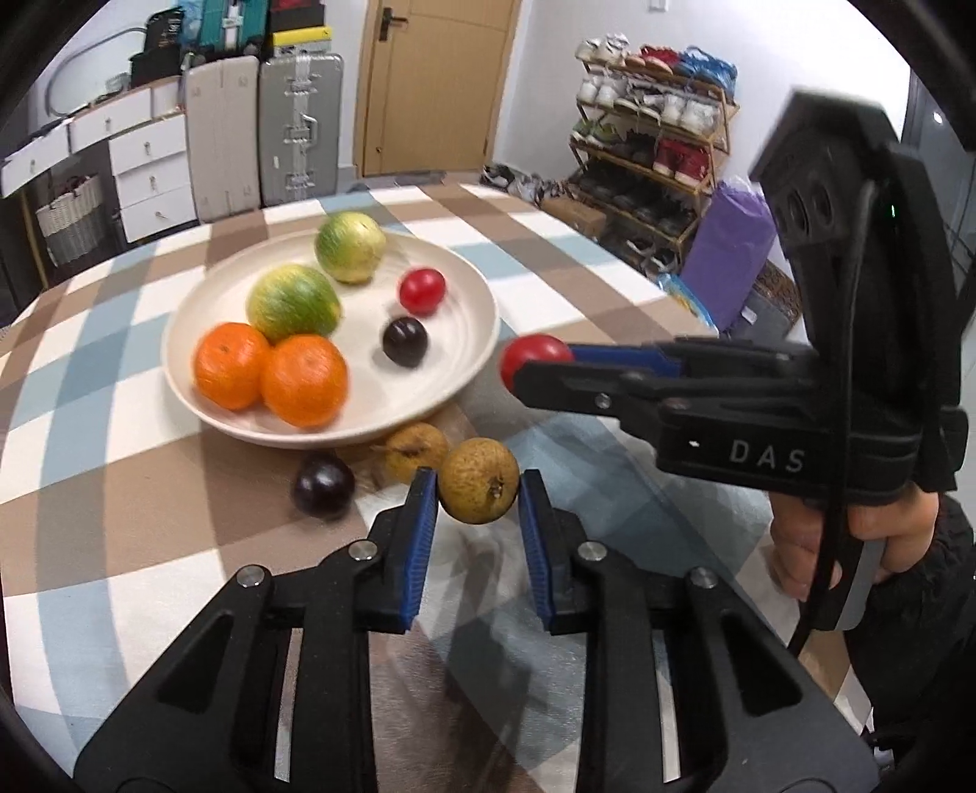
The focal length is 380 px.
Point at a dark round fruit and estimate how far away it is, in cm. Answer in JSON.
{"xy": [404, 337], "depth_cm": 18.7}
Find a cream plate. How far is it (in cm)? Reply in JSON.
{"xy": [388, 394], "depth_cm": 18.4}
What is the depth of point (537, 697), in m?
0.097
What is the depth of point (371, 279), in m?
0.257
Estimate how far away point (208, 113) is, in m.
0.853
